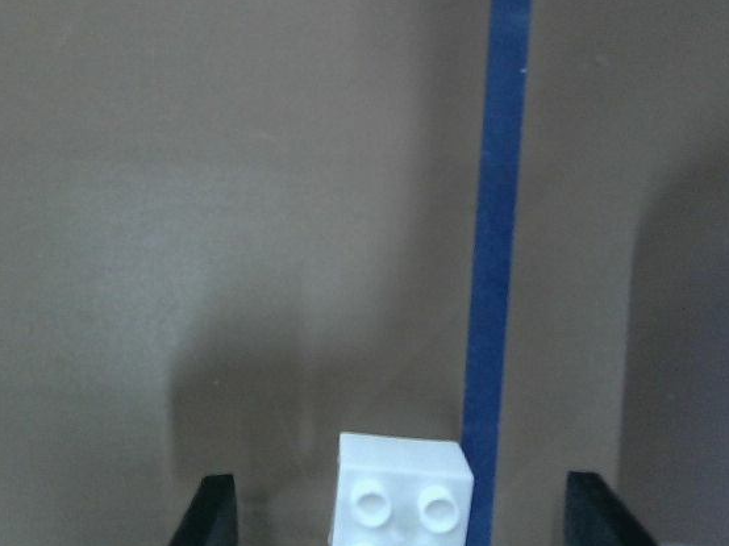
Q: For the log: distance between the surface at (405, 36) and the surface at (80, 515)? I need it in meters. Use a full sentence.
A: The real-world distance between the surface at (405, 36) and the surface at (80, 515) is approximately 0.155 meters.
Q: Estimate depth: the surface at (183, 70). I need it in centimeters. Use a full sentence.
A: In this image, the depth of the surface at (183, 70) is roughly 15.2 centimeters.
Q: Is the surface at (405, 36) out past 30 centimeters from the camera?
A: No.
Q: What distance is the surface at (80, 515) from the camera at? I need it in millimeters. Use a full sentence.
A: The camera sees the surface at (80, 515) at a depth of 168 millimeters.
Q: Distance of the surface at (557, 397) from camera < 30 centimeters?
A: Yes.
